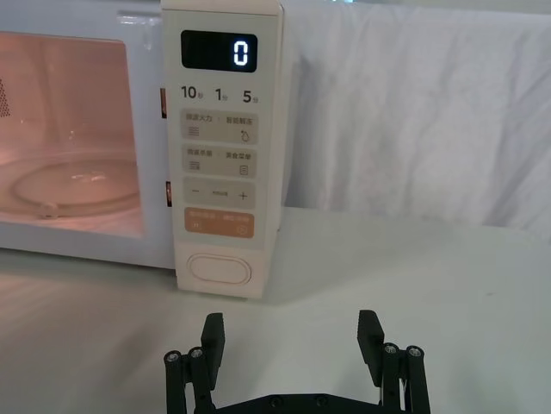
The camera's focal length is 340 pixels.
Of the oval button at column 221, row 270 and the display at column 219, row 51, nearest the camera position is the display.
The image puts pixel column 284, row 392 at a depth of 0.24m.
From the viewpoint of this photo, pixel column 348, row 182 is 0.60m away.
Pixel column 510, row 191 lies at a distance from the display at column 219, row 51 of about 0.56m.
